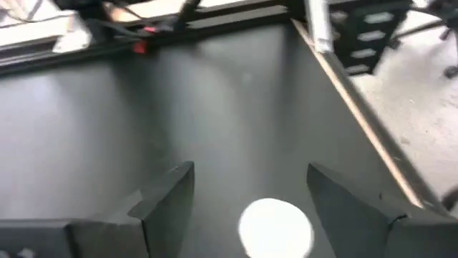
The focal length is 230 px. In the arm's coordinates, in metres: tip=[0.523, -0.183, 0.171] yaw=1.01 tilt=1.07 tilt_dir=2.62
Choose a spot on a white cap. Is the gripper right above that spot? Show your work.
White cap: pixel (275, 230)
Going straight down, the gripper lands at: (253, 228)
Offset right in the picture ≈ 0.016 m
Offset up in the picture ≈ -0.003 m
Picture right, in the arm's axes = (cos(yaw), sin(yaw)) = (cos(1.01), sin(1.01)) = (0.532, 0.847)
Picture up, in the arm's axes = (-sin(yaw), cos(yaw)) = (-0.847, 0.532)
Move = offset right · picture right + offset up · picture up = 0.016 · (0.532, 0.847) + (-0.003) · (-0.847, 0.532) = (0.011, 0.012) m
Goal = tip + move = (0.523, -0.183) + (0.011, 0.012) = (0.534, -0.171) m
Length of the move = √(0.011² + 0.012²) = 0.016 m
Lined up (within 0.02 m)? 0.016 < 0.02, so yes
